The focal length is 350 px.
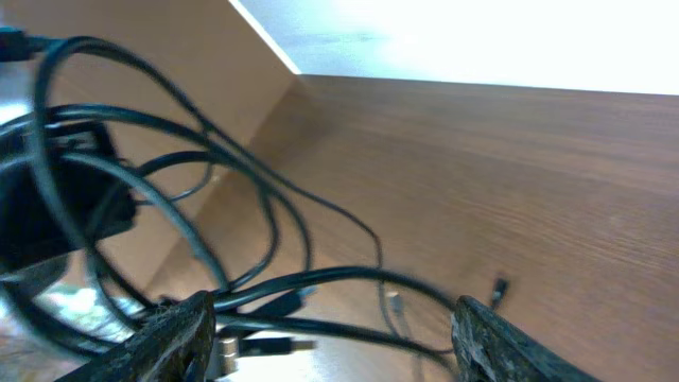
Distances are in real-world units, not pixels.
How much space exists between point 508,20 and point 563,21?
0.072 m

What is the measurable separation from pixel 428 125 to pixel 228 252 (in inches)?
21.58

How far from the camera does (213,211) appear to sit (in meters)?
0.980

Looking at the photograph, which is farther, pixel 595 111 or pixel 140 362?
pixel 595 111

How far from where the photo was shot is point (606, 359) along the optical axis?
1.183 ft

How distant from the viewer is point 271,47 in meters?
1.026

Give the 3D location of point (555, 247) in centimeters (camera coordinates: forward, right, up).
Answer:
(44.1, 28.2, -7.5)

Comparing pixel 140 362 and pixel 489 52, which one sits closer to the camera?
pixel 140 362

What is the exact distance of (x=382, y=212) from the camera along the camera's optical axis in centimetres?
63.3

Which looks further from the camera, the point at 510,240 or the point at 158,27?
the point at 158,27

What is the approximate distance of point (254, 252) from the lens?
2.580ft

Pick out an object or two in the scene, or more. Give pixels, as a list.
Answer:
- cables (319, 278)

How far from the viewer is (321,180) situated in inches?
30.56

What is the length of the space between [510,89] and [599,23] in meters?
0.182

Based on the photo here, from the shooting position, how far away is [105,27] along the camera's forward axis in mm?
759

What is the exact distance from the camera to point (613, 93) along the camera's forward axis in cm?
49.8

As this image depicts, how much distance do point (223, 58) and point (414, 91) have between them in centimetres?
53.9

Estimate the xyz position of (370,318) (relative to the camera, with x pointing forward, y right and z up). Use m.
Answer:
(0.537, 0.053, -0.202)
